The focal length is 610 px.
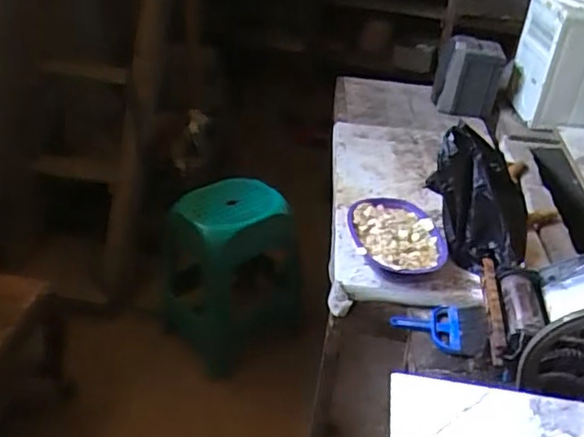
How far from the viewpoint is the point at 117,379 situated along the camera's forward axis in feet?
6.117

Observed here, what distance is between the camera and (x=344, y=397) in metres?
1.886

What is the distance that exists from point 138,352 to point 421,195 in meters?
1.001

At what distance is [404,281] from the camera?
1424 millimetres

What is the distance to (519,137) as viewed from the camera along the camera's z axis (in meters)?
2.237

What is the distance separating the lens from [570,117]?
2234 millimetres

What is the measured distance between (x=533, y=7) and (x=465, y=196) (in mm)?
1215

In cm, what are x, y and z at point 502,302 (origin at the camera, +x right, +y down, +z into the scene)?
(36.3, 14.4, 104.2)

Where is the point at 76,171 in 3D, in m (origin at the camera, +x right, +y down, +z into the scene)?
(-0.738, -0.161, 2.073)

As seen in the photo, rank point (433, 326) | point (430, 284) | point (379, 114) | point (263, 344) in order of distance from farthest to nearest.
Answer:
point (379, 114) → point (263, 344) → point (430, 284) → point (433, 326)

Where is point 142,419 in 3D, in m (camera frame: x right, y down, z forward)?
(-0.452, 0.607, 1.829)

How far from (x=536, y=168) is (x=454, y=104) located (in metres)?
0.481

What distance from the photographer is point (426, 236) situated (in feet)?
5.013

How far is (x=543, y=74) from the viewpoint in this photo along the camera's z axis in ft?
7.256

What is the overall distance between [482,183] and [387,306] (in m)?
0.387

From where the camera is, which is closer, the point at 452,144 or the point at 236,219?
the point at 452,144

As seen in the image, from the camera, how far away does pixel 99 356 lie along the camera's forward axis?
1888 mm

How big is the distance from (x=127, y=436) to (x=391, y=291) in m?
0.947

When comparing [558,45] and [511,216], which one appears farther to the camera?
[558,45]

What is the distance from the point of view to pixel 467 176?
1494 millimetres

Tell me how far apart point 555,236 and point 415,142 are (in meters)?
0.626

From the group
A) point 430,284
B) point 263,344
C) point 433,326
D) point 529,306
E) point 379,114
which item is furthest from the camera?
point 379,114

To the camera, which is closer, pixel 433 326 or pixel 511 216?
pixel 433 326
